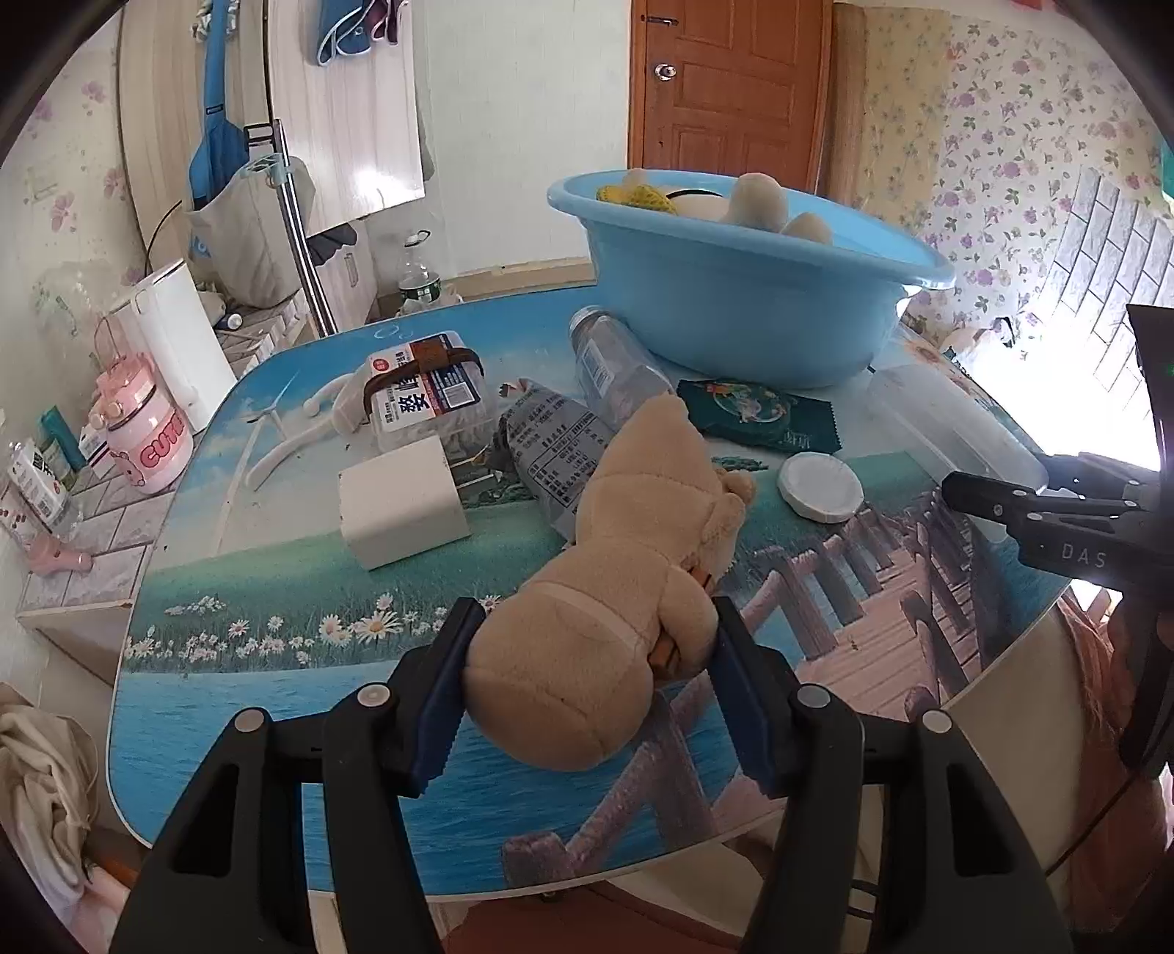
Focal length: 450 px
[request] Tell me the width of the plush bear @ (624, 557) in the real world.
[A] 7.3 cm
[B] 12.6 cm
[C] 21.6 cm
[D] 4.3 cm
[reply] D
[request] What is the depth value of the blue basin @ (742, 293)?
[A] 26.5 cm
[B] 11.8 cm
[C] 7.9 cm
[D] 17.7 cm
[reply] D
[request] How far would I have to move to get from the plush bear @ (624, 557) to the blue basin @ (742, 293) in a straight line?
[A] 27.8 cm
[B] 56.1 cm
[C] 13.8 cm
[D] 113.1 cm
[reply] C
